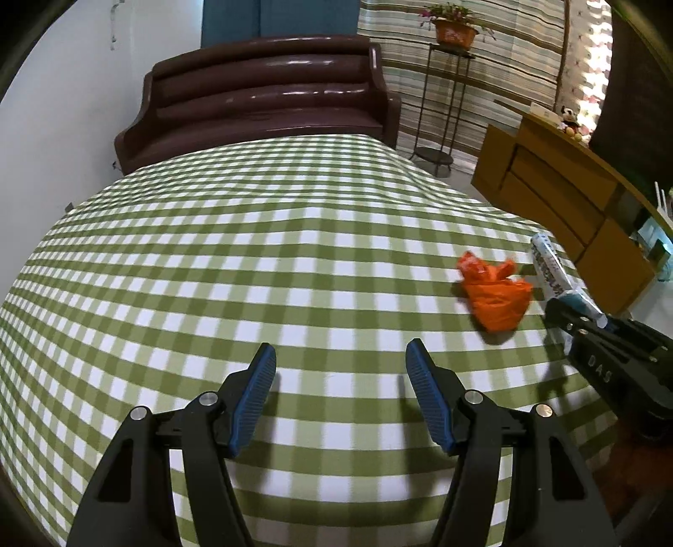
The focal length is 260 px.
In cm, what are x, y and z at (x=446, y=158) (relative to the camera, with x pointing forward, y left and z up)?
(152.5, -73.0, 84.4)

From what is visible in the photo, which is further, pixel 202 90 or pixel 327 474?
pixel 202 90

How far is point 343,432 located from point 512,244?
234mm

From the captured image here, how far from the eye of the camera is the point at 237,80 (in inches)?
52.22

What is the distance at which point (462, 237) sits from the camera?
222 mm

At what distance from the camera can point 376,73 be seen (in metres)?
1.398

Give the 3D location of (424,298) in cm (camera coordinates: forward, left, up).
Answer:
(17.7, -6.0, -1.2)

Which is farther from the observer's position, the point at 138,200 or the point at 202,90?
the point at 202,90

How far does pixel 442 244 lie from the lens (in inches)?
8.44

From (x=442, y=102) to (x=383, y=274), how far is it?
6.122 ft

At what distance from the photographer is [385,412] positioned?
0.121 m

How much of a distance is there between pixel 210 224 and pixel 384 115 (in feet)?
4.916

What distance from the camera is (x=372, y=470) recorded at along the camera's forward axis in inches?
3.90

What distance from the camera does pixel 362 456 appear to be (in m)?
0.104

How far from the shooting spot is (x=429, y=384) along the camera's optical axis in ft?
0.276

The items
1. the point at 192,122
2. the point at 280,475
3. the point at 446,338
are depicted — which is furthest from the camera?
the point at 192,122

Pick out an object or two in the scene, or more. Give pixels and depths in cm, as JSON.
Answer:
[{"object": "crumpled orange bag", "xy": [496, 295], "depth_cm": 14.7}, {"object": "green checked tablecloth", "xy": [253, 261], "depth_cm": 19.5}]

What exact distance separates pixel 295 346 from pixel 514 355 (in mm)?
149
